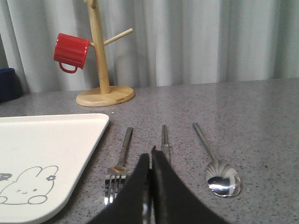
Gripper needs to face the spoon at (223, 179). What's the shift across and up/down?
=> right: 3.1 in, down: 3.7 in
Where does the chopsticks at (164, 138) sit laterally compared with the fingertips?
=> right: 0.8 in
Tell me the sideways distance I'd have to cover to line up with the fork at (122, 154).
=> left: 1.6 in
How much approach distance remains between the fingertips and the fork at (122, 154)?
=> ~7.2 in
